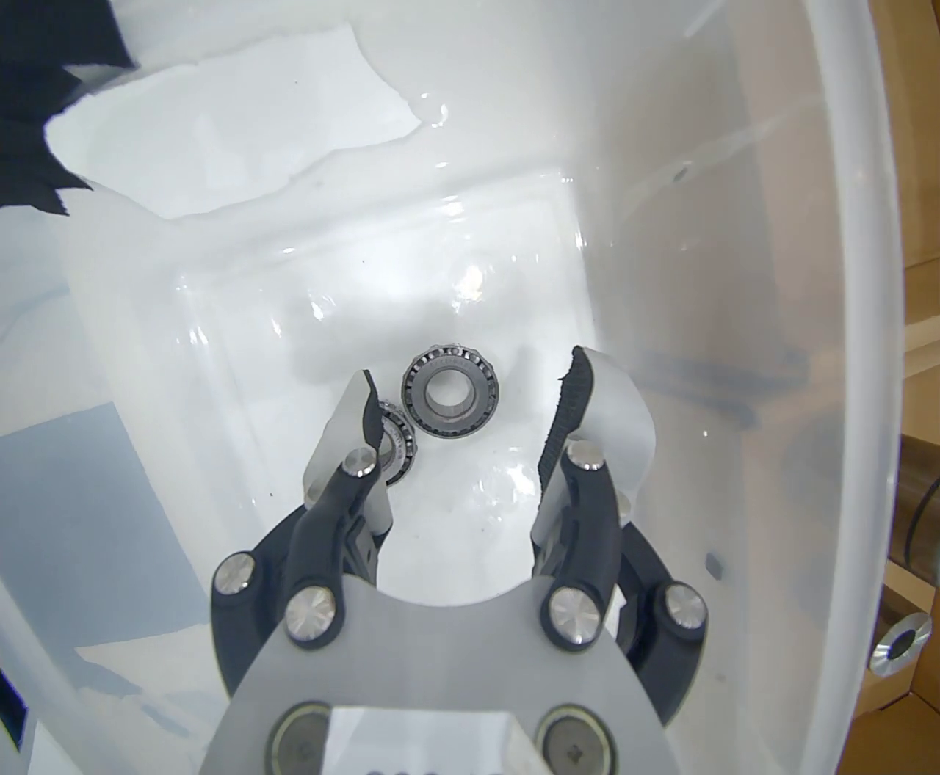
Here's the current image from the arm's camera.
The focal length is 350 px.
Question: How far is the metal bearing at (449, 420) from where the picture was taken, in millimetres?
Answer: Roughly 142 millimetres from the viewpoint.

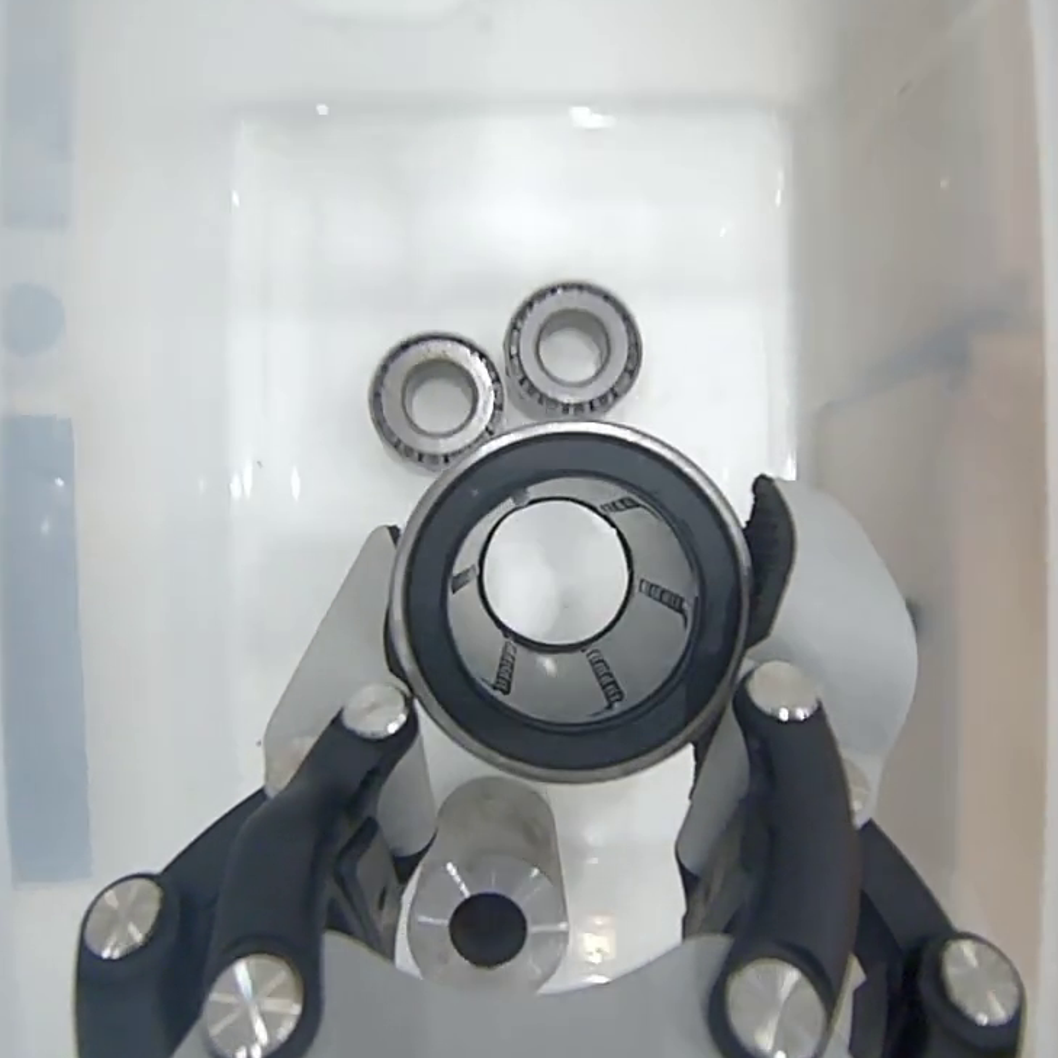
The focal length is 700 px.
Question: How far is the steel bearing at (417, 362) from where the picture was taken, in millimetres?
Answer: Roughly 193 millimetres from the viewpoint.

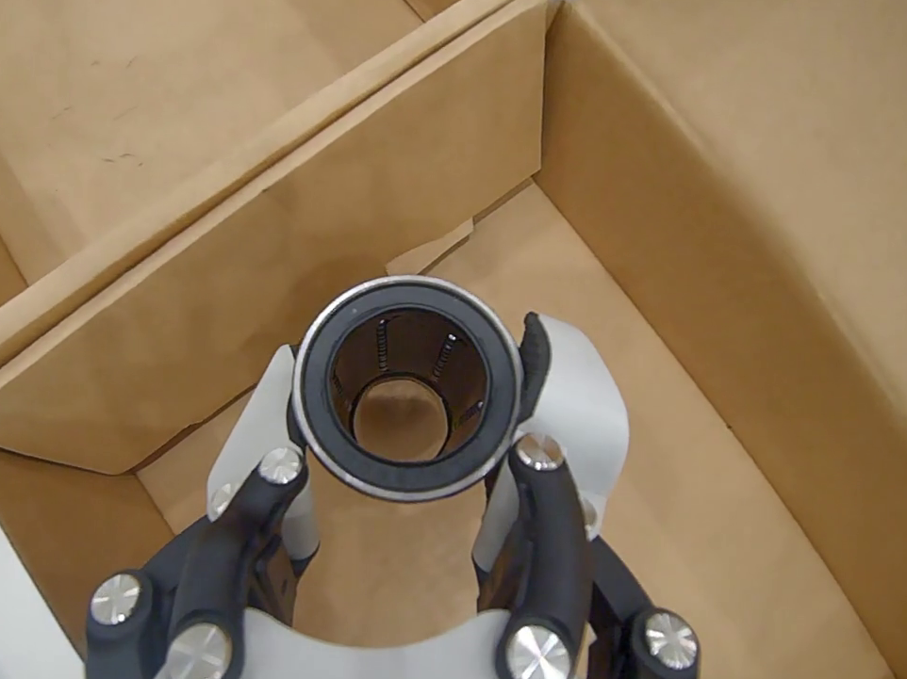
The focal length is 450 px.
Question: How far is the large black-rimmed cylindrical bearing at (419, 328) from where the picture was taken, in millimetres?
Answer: Roughly 109 millimetres from the viewpoint.

